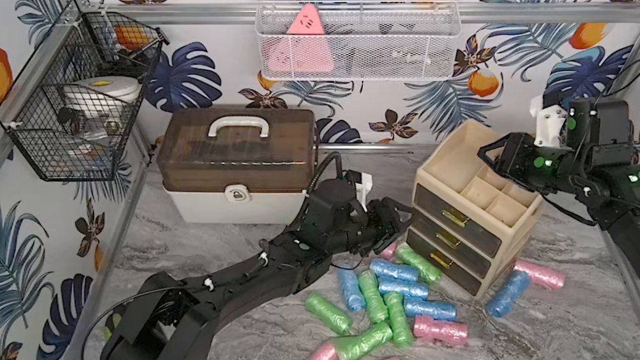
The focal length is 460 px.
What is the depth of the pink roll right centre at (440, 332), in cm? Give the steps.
Edges: (412, 327), (468, 336)
Real size ≈ 10.7 cm
Size in the image = √((468 − 412)² + (336 − 327)²) = 57 px
Depth = focal length × real size ÷ size in the image = 460 × 10.7 ÷ 57 = 86.4 cm
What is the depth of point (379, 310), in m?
0.924
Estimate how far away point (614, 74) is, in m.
1.090
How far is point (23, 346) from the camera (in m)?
0.800
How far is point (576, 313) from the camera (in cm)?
94.6
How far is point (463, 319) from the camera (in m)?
0.938
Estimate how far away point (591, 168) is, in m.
0.553
